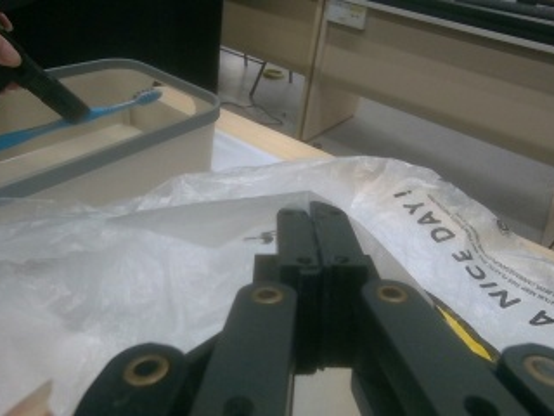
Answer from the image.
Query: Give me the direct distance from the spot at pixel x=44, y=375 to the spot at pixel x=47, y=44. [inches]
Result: 34.9
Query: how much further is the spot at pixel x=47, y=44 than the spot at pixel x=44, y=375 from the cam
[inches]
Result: 24.7
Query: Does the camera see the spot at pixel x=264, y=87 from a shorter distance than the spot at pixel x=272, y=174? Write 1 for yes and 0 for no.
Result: 0
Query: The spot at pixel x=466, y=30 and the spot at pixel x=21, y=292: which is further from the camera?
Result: spot at pixel x=466, y=30
